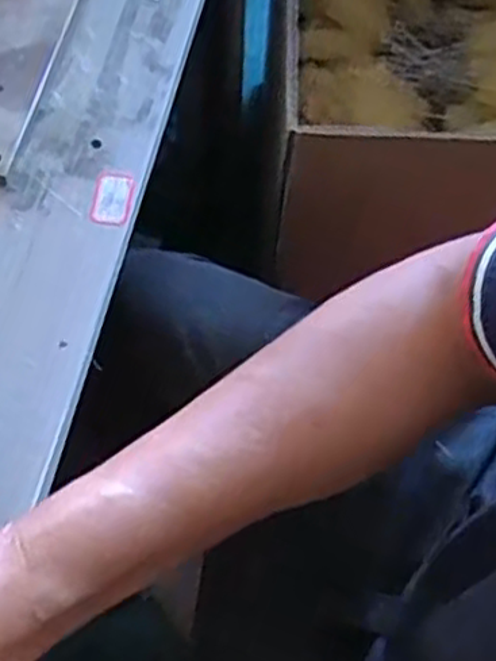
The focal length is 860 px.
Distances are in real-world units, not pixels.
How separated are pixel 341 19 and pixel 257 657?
0.81 metres

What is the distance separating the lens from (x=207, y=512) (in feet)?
1.12

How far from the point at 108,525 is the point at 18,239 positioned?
27.6cm

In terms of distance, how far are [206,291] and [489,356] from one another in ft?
0.99

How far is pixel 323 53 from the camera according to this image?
111.4 cm

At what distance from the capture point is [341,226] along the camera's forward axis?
67.7cm

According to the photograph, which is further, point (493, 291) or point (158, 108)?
point (158, 108)

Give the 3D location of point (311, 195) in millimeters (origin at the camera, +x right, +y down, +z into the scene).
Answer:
(47, -102, 661)

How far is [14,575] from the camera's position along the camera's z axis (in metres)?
0.30

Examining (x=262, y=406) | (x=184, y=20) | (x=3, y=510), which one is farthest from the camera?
(x=184, y=20)

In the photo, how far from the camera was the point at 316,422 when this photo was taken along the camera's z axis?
35.9 cm

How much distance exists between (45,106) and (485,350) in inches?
14.11

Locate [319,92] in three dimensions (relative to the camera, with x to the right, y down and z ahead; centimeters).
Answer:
(8.4, -28.2, 104.3)

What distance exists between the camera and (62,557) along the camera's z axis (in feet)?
1.01

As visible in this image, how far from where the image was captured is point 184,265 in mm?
658

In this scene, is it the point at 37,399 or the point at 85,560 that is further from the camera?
the point at 37,399

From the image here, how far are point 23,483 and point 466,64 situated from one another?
0.86 meters

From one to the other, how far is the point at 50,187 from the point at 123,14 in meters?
0.15

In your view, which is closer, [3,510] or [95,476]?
[95,476]

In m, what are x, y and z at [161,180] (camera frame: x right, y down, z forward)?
(-0.135, -0.231, 1.330)

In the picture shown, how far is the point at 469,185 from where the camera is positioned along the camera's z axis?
637mm

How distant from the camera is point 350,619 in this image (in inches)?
22.43

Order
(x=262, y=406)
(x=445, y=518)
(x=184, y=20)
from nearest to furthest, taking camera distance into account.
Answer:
1. (x=262, y=406)
2. (x=445, y=518)
3. (x=184, y=20)
